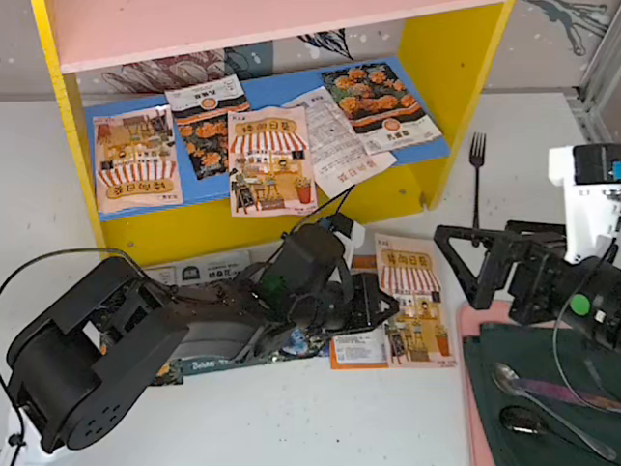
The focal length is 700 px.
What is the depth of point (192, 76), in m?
1.261
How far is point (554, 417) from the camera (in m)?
0.865
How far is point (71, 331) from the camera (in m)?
0.555
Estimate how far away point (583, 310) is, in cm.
52.1
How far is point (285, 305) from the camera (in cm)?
76.7
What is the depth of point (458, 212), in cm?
108.0
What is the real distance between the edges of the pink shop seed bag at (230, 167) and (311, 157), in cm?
11.2
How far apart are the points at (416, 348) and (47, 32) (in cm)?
60.3
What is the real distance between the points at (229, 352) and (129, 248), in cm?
36.6
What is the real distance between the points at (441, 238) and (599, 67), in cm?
80.5
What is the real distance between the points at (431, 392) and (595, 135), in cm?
60.3
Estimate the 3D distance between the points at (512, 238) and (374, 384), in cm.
44.1
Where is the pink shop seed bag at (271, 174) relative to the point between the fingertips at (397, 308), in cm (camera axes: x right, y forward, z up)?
-16.1, 3.1, 17.3
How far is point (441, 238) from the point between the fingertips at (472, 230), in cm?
5.2
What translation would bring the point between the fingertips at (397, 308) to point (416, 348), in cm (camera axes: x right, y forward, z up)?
2.4, -0.5, -5.0
